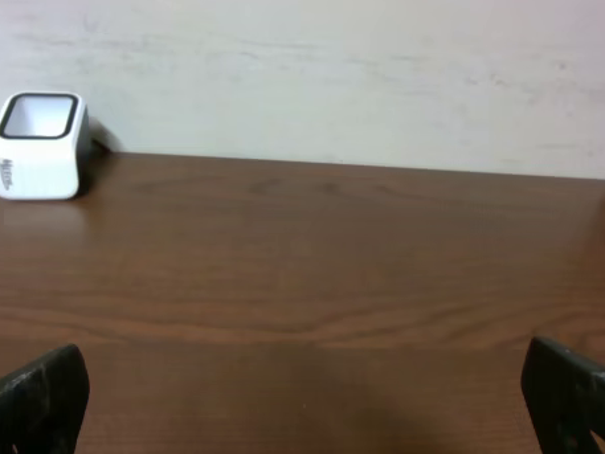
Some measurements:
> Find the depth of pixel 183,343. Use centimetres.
It's about 31.2 cm away.
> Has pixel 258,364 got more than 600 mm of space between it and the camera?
no
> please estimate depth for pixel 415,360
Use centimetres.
I'd say 31.8 cm.
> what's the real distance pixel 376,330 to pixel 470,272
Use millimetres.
I get 136 mm.
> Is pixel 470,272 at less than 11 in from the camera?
no
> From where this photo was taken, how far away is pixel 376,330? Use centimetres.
Looks like 34.2 cm.
